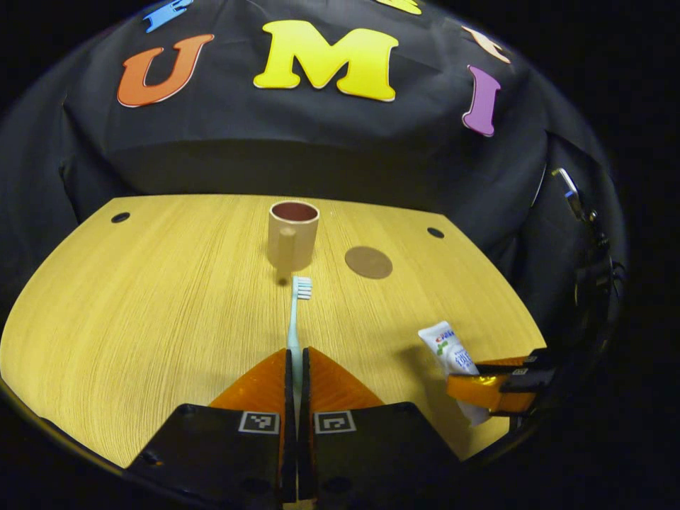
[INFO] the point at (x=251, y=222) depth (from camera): 46 cm
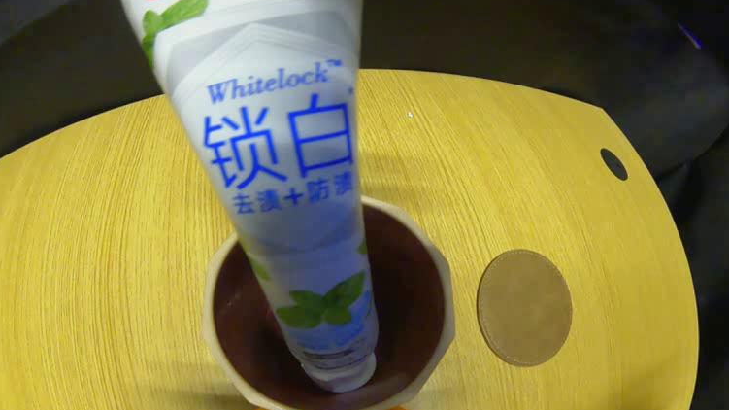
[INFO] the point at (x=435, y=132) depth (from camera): 32 cm
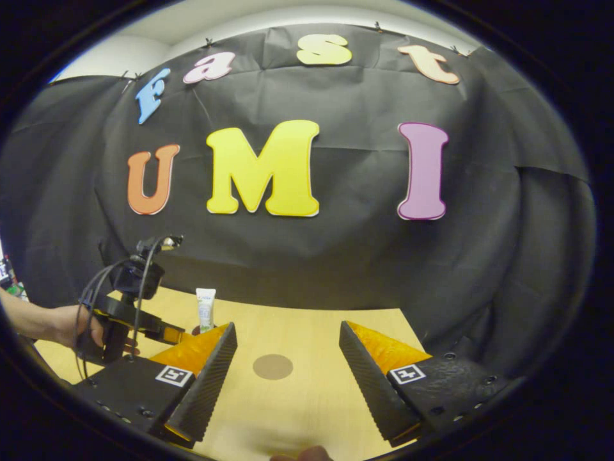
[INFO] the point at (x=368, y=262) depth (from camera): 67 cm
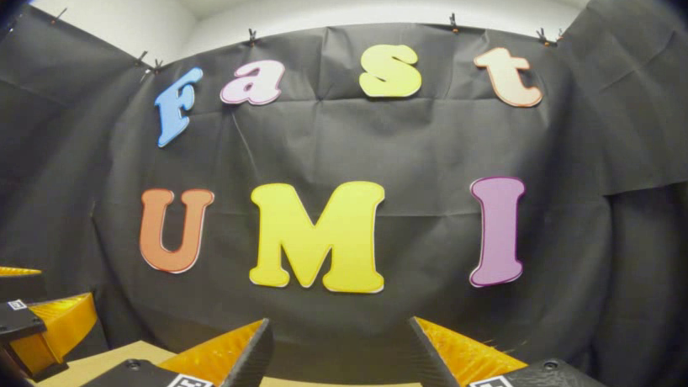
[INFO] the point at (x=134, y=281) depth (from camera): 69 cm
